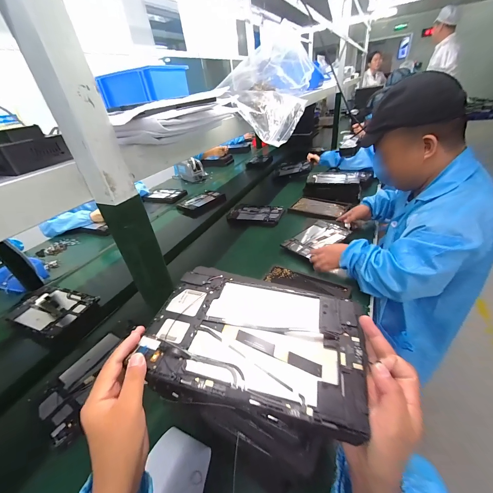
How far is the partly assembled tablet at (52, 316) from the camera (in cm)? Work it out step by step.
Edges: (7, 314), (98, 313)
Actual size ≈ 27.6 cm
Size in the image = √((98 - 7)² + (314 - 313)²) = 91 px
Focal length ≈ 240 px
Depth = focal length · actual size / size in the image = 240 · 27.6 / 91 = 72.8 cm
